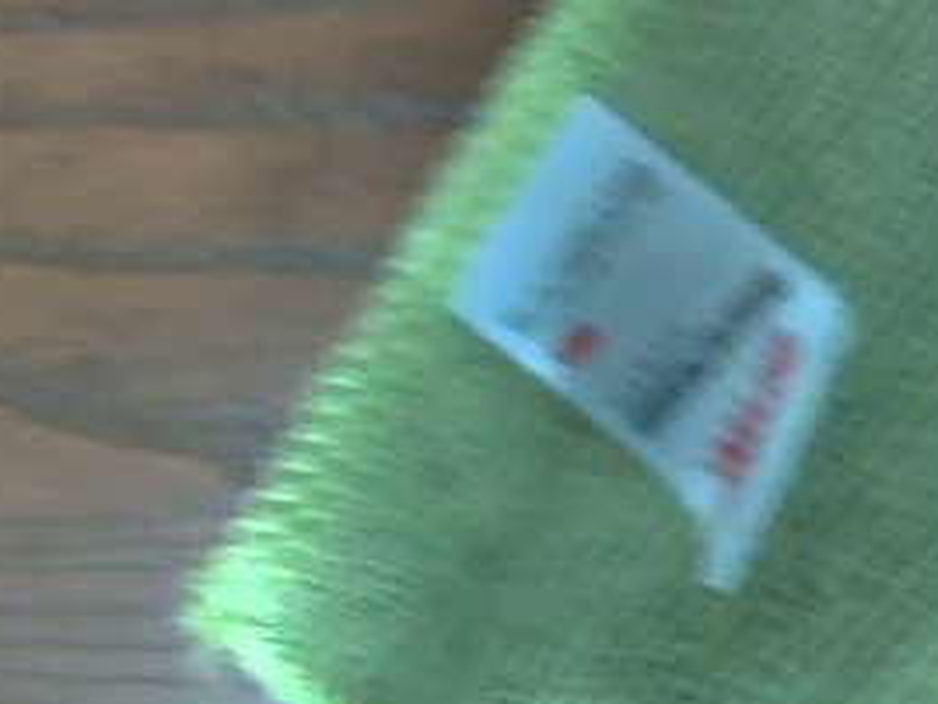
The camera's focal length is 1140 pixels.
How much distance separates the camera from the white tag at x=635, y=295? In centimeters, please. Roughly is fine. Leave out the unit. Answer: 10
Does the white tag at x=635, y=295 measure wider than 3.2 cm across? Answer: no
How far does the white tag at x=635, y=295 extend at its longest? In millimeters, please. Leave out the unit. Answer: 32
